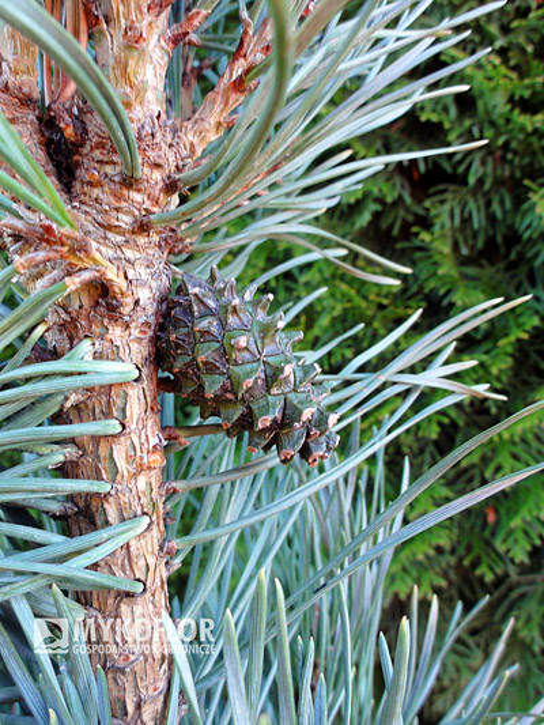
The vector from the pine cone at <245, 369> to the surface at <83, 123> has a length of 5.6 centimeters.
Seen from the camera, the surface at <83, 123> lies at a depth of 14.6 centimeters.
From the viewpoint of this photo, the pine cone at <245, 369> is 14.6 centimeters away.
